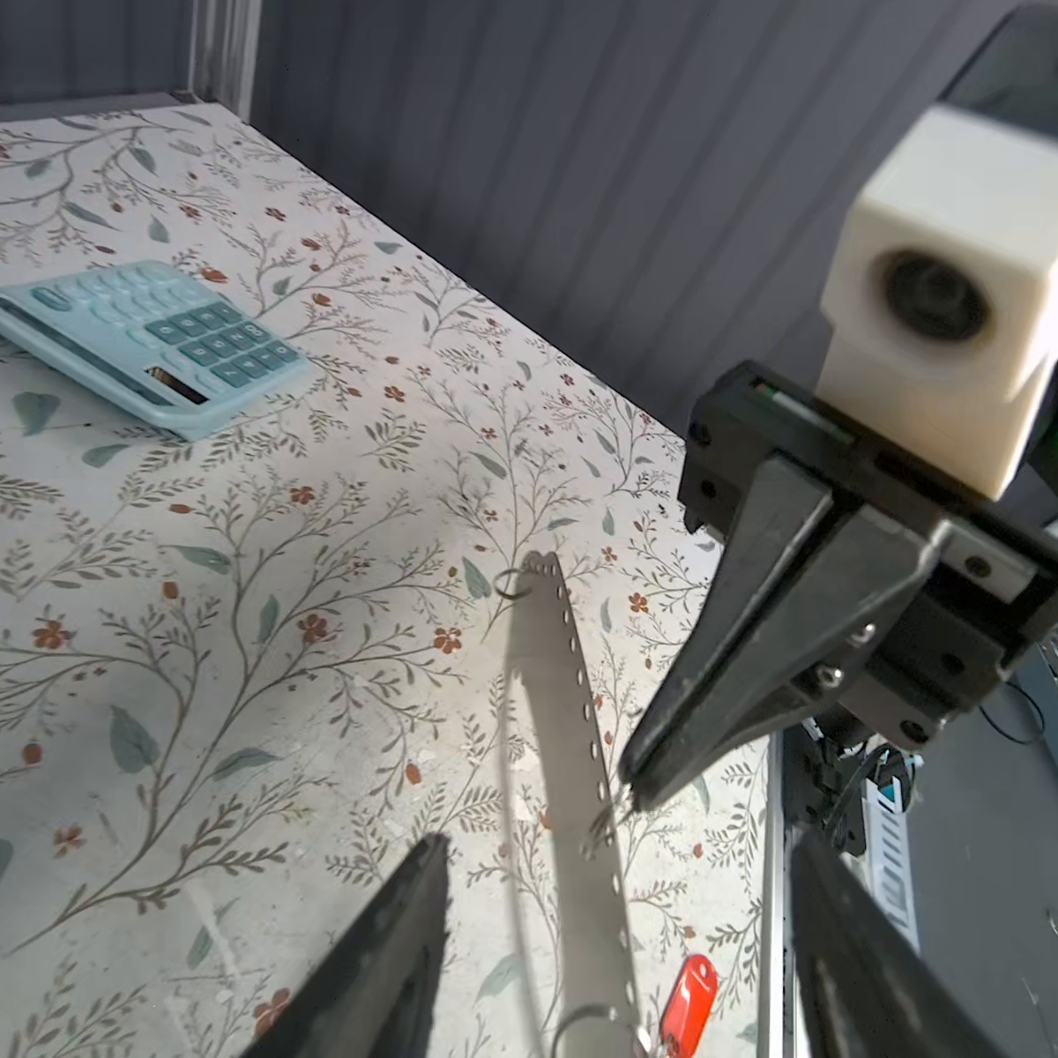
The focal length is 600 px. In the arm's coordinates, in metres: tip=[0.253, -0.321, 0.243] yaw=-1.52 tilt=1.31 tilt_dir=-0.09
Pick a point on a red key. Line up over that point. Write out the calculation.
Red key: pixel (689, 1002)
Going straight down, the gripper lands: below the image
Offset right in the image ~ 0.168 m
Offset up in the image ~ 0.034 m
Image right, in the arm's axes = (cos(yaw), sin(yaw)) = (cos(-1.52), sin(-1.52)) = (0.051, -0.999)
Image up, in the arm's axes = (-sin(yaw), cos(yaw)) = (0.999, 0.051)
Move = offset right * image right + offset up * image up = 0.168 * (0.051, -0.999) + 0.034 * (0.999, 0.051) = (0.043, -0.166) m
New position = tip + move = (0.253, -0.321) + (0.043, -0.166) = (0.296, -0.487) m
Distance to move = sqrt(0.043**2 + (-0.166)**2) = 0.171 m
Lined up before the move (within 0.02 m)? 0.171 >= 0.02, so no
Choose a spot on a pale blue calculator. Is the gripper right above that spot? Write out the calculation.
Pale blue calculator: pixel (137, 339)
Going straight down, the gripper lands: below the image
Offset right in the image ~ -0.218 m
Offset up in the image ~ 0.296 m
Image right, in the arm's axes = (cos(yaw), sin(yaw)) = (cos(-1.52), sin(-1.52)) = (0.051, -0.999)
Image up, in the arm's axes = (-sin(yaw), cos(yaw)) = (0.999, 0.051)
Move = offset right * image right + offset up * image up = -0.218 * (0.051, -0.999) + 0.296 * (0.999, 0.051) = (0.285, 0.233) m
New position = tip + move = (0.253, -0.321) + (0.285, 0.233) = (0.538, -0.088) m
Distance to move = sqrt(0.285**2 + 0.233**2) = 0.368 m
Lined up (within 0.02 m)? 0.368 >= 0.02, so no
